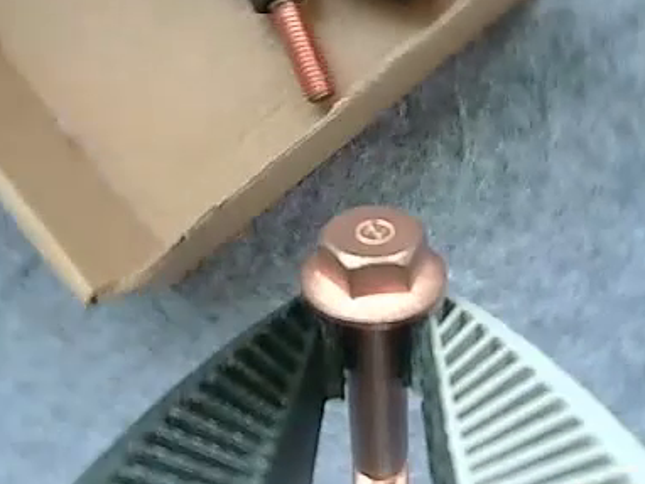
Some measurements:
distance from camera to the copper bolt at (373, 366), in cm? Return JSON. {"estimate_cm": 11.9}
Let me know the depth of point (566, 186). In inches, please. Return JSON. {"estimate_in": 8.5}
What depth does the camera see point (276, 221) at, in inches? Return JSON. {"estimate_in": 9.2}
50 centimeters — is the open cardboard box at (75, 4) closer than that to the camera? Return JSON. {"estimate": true}
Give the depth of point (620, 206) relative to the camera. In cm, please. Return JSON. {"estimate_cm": 21.3}
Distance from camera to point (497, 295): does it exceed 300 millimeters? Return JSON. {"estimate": false}
